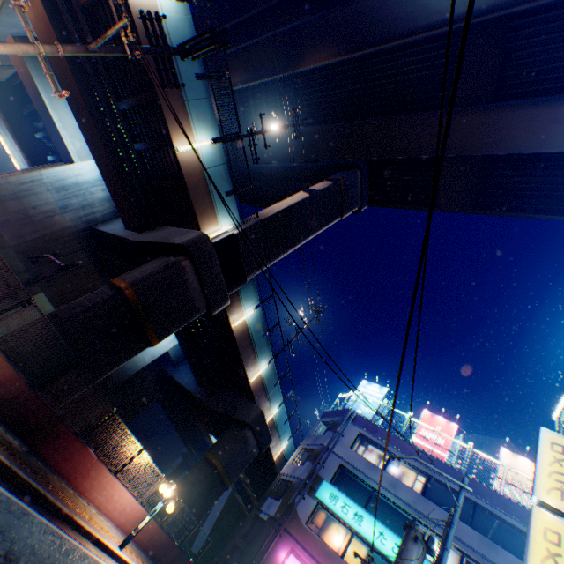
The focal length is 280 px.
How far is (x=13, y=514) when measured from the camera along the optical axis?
595 centimetres

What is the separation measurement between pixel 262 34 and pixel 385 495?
116ft

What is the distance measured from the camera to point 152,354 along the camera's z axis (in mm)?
23406

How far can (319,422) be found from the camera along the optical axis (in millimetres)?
26641

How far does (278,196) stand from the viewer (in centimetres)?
2830

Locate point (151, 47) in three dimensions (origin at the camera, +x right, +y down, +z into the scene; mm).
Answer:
(-3803, -6825, 8195)

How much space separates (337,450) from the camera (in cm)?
2222

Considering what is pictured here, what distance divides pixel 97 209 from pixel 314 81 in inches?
766

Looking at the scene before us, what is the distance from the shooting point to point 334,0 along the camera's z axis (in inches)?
727

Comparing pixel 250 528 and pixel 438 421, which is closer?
pixel 250 528

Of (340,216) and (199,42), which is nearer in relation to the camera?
(199,42)

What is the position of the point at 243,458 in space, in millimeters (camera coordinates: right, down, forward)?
(-2744, 12649, 20188)

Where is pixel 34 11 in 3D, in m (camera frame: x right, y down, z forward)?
(-9.83, -10.78, 11.22)

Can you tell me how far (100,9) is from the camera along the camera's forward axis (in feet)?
36.2

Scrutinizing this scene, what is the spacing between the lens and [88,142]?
14039mm

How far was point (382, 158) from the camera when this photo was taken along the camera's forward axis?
21.2 meters

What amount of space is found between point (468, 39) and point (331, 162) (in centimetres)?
1109

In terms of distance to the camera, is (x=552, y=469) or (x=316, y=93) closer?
(x=552, y=469)

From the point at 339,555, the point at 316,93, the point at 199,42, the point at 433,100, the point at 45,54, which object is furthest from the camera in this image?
the point at 316,93

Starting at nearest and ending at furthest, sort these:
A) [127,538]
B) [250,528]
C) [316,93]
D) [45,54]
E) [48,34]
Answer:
[45,54], [127,538], [48,34], [250,528], [316,93]

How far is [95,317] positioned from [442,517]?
23.0 meters

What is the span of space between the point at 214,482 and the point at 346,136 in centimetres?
2657

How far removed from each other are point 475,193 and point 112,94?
2238cm
